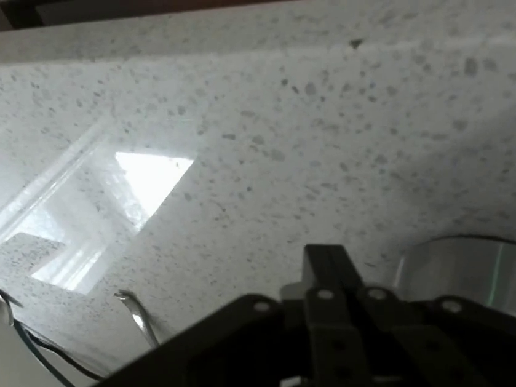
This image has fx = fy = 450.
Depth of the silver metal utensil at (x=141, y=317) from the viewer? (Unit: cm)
The camera is 39.2 cm from the silver metal utensil at (x=141, y=317).
